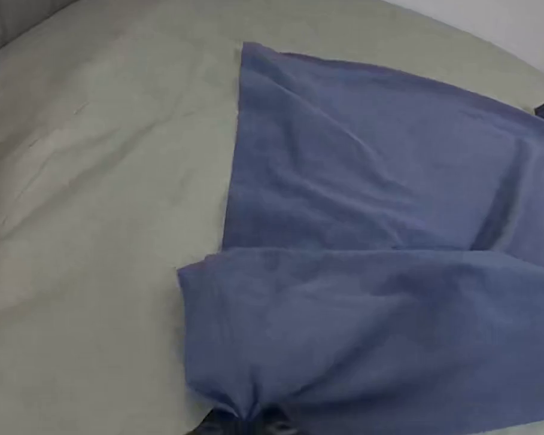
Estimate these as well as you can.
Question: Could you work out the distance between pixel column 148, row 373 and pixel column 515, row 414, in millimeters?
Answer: I get 199 millimeters.

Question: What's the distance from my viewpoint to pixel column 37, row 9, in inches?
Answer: The camera is 17.0 inches from pixel column 37, row 9.

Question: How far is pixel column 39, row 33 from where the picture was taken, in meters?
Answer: 0.398 meters from the camera.

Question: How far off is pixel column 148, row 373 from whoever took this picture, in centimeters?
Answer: Maybe 12.7 centimeters.

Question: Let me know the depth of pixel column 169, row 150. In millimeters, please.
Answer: Estimated at 223 millimeters.

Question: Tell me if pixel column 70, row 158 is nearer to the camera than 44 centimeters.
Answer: Yes.

